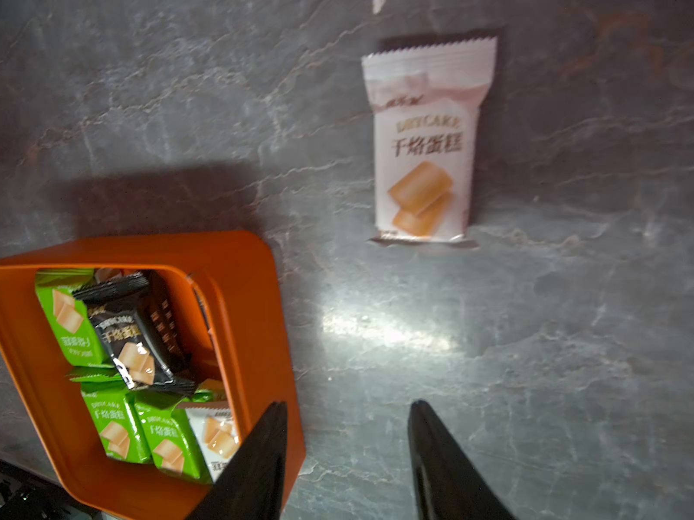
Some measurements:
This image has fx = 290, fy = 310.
Gripper-frame vertical error to the white packet located at (428, 85) in cm?

up 9.3

the depth at the black packet located at (122, 304) in cm? Number only.

19.1

How far forward must the end effector still travel before its fingertips draw level with the white packet located at (428, 85) in cm? Number only.

8.4

The black packet located at (122, 304), relative to the gripper: left side or right side?

left

What's the sideways correction so the jaws line up with the white packet located at (428, 85) in cm?

right 3.6

